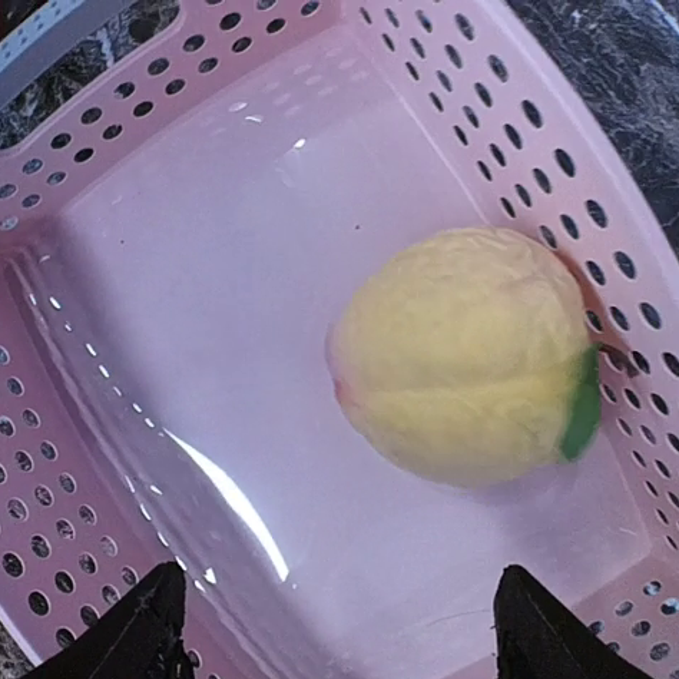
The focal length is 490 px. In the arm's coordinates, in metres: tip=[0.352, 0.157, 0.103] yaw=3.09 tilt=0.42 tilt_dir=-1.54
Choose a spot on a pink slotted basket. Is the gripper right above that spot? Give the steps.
Pink slotted basket: at (121, 285)
Going straight down, the gripper lands at: (351, 474)
Gap right in the picture ≈ -0.092 m
Gap up in the picture ≈ 0.074 m
Picture right, in the arm's axes = (cos(yaw), sin(yaw)) = (cos(3.09), sin(3.09)) = (-0.999, 0.052)
Picture up, in the arm's axes = (-sin(yaw), cos(yaw)) = (-0.052, -0.999)
Move = gap right × picture right + gap up × picture up = -0.092 × (-0.999, 0.052) + 0.074 × (-0.052, -0.999) = (0.088, -0.079) m
New position = tip + move = (0.352, 0.157) + (0.088, -0.079) = (0.440, 0.078) m
Length of the move = √(0.088² + (-0.079)²) = 0.118 m
Lined up (within 0.02 m)? 0.118 ≥ 0.02, so no
